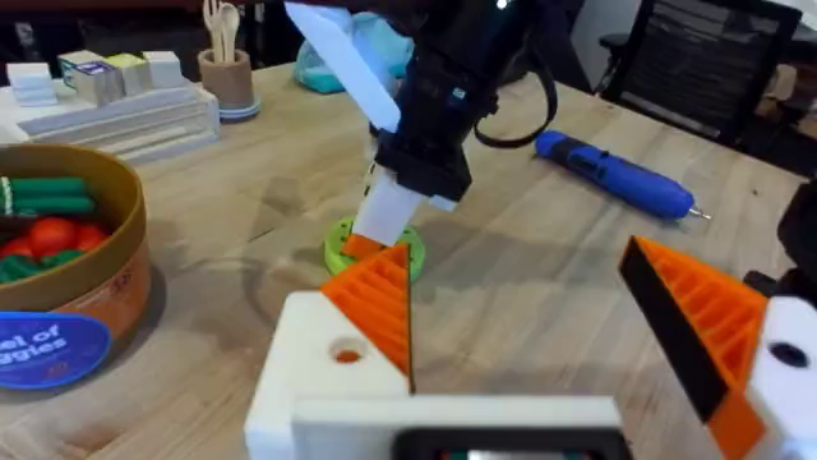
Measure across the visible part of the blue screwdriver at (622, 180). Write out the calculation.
True size ≈ 4.4 cm
Edges: (616, 196), (631, 162)
Size in pixels = sqrt((631 - 616)^2 + (196 - 162)^2) = 37 px
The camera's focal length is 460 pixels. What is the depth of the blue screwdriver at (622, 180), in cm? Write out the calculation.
Depth = focal length * true size / size in pixels = 460 * 4.4 / 37 = 54.7 cm
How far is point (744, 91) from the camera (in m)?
1.502
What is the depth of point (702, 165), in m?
0.724
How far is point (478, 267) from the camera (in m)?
0.436
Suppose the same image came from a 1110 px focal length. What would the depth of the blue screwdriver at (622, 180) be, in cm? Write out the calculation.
Depth = focal length * true size / size in pixels = 1110 * 4.4 / 37 = 132.0 cm
